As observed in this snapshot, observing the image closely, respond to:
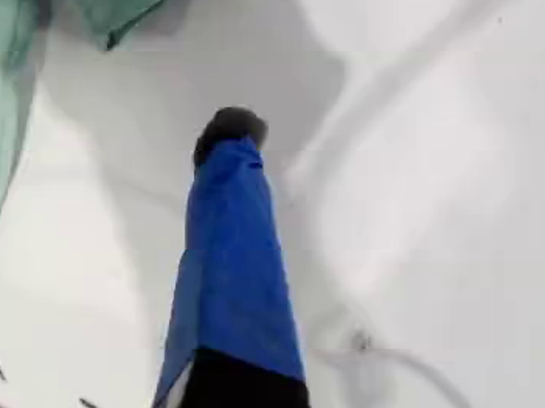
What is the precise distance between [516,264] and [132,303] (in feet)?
0.39

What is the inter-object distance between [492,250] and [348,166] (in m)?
0.04

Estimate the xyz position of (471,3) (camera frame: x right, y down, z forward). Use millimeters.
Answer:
(45, -46, 181)

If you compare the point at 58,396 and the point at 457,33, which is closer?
the point at 457,33

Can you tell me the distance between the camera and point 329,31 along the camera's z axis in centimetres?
19.4

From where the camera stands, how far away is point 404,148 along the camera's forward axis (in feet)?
0.64

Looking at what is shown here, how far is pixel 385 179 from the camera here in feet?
0.65

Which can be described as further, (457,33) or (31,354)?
(31,354)

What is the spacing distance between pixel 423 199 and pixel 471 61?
0.118 feet

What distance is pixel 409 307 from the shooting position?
0.21m

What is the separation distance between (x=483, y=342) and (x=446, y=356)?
1.1 cm

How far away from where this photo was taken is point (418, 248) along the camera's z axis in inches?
7.99

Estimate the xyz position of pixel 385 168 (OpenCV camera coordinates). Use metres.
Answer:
(0.029, -0.009, 0.198)

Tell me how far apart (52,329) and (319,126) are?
0.12 metres

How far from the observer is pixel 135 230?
0.23 m

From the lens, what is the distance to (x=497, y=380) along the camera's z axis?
21.3 cm

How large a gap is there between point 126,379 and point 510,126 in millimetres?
150

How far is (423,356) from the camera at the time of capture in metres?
0.22

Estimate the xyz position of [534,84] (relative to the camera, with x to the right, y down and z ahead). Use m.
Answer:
(0.061, -0.028, 0.185)

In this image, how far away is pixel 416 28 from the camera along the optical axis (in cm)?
18.7
